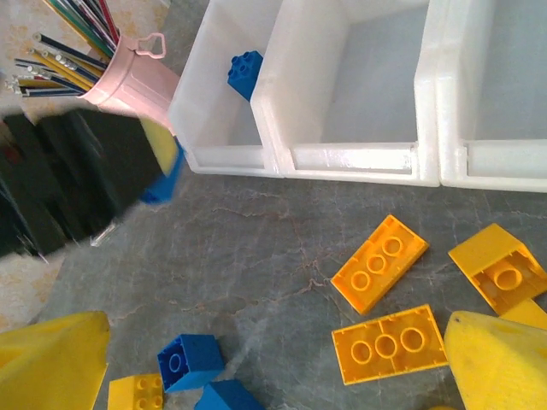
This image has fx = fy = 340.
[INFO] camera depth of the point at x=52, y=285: 518 millimeters
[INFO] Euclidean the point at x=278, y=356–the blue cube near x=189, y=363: 68 millimeters
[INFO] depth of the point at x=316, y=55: 282 millimeters
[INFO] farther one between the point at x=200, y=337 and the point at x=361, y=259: the point at x=200, y=337
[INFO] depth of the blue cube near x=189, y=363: 254 millimeters
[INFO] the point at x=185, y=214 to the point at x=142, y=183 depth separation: 205 millimeters
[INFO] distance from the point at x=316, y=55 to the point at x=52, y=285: 518 millimeters
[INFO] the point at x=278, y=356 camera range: 259 millimeters
